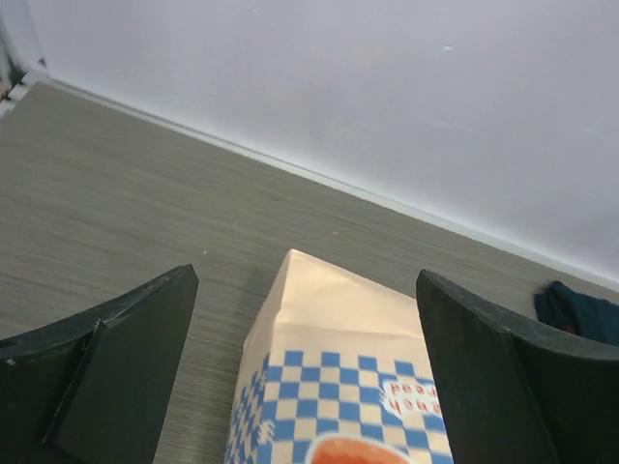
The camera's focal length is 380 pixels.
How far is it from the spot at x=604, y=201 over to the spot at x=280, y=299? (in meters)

Roughly 0.49m.

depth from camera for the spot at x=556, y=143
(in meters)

Around 0.44m.

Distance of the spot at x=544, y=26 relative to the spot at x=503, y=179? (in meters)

Approximately 0.21m.

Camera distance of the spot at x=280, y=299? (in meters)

0.28m or so.

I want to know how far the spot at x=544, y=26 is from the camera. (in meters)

Its depth is about 0.34m.

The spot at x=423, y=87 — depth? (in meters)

The camera is 0.41m from the spot at x=423, y=87.

